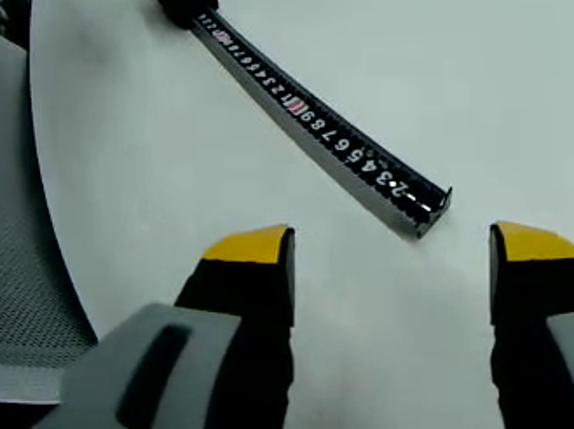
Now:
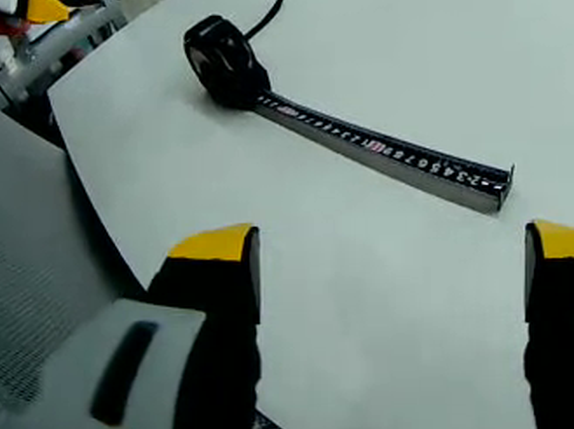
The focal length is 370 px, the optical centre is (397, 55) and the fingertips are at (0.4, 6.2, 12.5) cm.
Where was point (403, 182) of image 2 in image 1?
[315, 161]
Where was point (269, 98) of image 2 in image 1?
[210, 18]
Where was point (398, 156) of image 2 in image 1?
[317, 126]
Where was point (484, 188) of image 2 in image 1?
[407, 205]
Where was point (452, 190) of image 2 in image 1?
[367, 196]
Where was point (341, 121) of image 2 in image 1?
[270, 61]
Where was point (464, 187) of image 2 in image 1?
[382, 197]
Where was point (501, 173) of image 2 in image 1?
[436, 190]
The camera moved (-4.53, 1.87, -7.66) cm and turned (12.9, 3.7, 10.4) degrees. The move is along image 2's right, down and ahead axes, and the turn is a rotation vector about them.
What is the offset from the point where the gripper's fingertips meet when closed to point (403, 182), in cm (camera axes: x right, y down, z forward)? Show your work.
In image 1: (315, 161)
Lens distortion: small
Without the rotation = (315, 161) rotated by (-12.9, -3.7, -10.4) degrees = (311, 279)
Disparity in y = 279 - 182 = 97 px
Pixels from centre = 279 - 55 = 224 px
Depth = (focal length * move down - pixels from centre * move ahead) / disparity = (370 * 1.87 - 224 * (-7.66)) / 97 = (691.9 - (-1715.84)) / 97 = 2407.74 / 97 = 24.8 cm
Right of the camera: about 0.4 cm
Down from the camera: about 8.9 cm
Offset = (right, down, depth) - fingertips = (0.4, 8.9, 24.8) - (0.4, 6.2, 12.5) = (0.0, 2.7, 12.3) cm
Between the fingers? no
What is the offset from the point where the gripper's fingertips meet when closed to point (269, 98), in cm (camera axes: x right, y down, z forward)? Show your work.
In image 1: (210, 18)
Lens distortion: too large to triangulate
Depth: about 34.2 cm
Right of the camera: about -12.4 cm
Down from the camera: about 4.2 cm
Offset = (right, down, depth) - fingertips = (-12.4, 4.2, 34.2) - (0.4, 6.2, 12.5) = (-12.8, -2.0, 21.7) cm
Between the fingers? no
